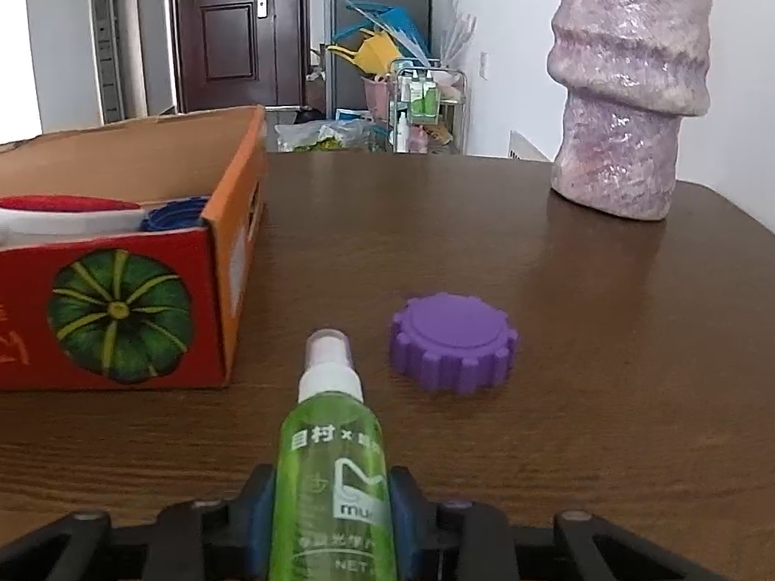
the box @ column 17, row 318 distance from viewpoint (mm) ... 191
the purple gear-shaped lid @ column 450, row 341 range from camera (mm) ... 217
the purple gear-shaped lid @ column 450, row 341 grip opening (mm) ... 53
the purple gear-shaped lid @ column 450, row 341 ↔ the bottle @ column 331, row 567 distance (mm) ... 127
